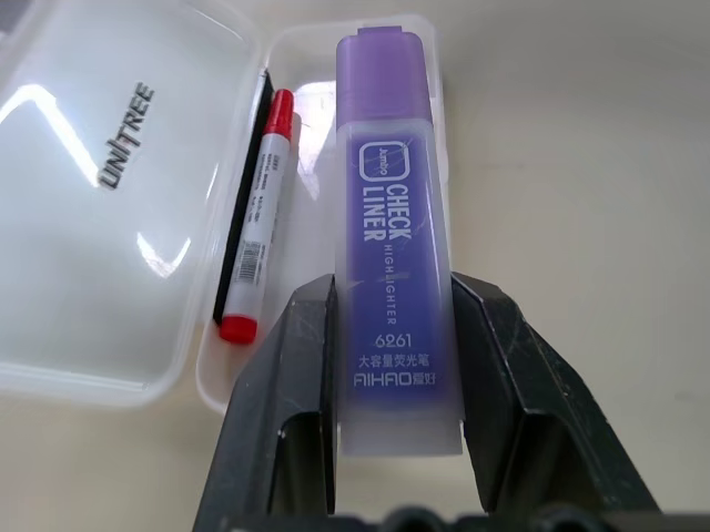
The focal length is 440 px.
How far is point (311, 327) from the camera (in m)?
0.075
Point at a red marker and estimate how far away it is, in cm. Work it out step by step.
Pixel: (245, 296)
Endpoints: (246, 213), (275, 219)
Span in the image = √((275 − 246)² + (219 − 213)²) = 30 px
Physical span ≈ 1.2 cm
Distance = focal length × physical span / span in the image = 440 × 1.2 / 30 = 17.6 cm
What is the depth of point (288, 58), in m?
0.236
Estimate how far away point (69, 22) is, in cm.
17.2
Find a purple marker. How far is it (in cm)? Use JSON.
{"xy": [401, 396], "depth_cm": 8.0}
